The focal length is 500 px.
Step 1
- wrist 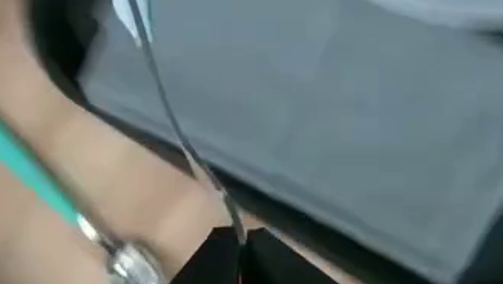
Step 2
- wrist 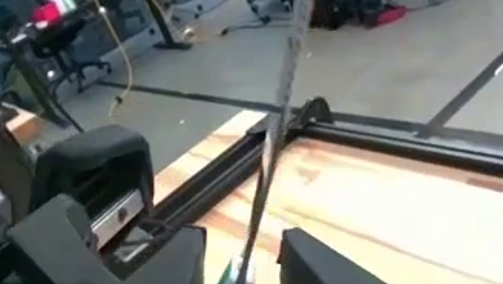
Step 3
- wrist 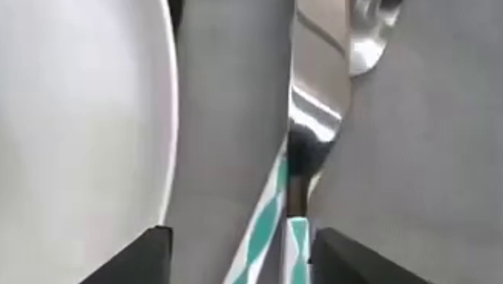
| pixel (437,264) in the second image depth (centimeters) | 48.2 |
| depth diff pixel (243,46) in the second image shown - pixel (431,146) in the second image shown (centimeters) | 353.3 |
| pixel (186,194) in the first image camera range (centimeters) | 30.6 |
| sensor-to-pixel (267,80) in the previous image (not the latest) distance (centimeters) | 335.1 |
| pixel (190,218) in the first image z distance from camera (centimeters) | 30.8 |
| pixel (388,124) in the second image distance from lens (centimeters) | 238.8 |
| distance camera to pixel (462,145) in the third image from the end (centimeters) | 26.9 |
